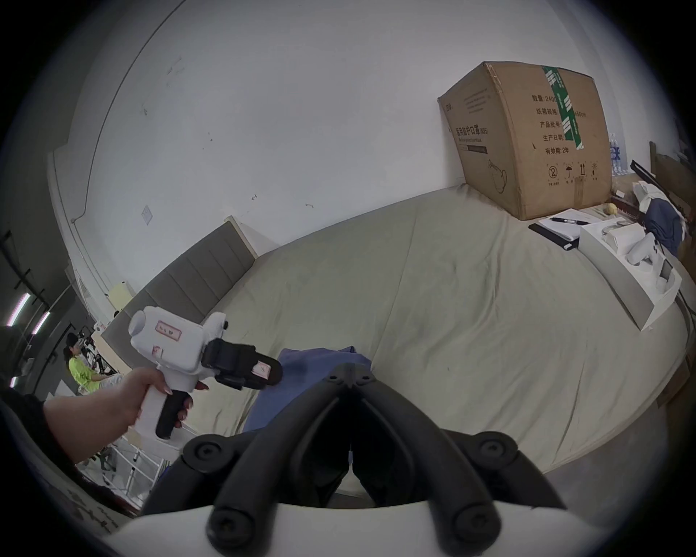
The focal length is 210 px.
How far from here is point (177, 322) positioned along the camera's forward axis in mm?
208

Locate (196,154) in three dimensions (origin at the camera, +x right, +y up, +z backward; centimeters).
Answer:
(-109.5, 90.1, -104.8)

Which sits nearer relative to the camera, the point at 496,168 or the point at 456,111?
the point at 496,168

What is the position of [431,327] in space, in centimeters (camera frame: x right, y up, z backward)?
(15.6, -9.0, -35.6)

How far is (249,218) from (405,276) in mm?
1238

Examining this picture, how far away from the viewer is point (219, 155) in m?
1.054

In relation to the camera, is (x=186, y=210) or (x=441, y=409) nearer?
(x=441, y=409)

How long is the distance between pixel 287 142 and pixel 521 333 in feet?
4.290

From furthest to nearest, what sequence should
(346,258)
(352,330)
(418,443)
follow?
(346,258)
(352,330)
(418,443)

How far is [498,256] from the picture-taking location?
0.410 meters

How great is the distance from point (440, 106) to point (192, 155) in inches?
64.99

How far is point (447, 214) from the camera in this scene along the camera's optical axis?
0.705 metres

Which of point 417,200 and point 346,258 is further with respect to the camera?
point 417,200

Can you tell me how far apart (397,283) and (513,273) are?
280 mm

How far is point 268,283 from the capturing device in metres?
0.889

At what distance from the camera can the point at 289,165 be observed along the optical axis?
1075mm

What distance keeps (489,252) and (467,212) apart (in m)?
0.300

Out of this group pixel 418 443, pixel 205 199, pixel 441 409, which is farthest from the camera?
pixel 205 199

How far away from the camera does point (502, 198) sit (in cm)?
57.3

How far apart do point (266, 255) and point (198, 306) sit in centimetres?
59.6

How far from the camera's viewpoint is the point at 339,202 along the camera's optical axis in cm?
117.1

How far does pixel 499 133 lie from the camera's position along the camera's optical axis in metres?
0.404

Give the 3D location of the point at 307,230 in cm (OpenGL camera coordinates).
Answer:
(-26.2, 31.6, -131.4)
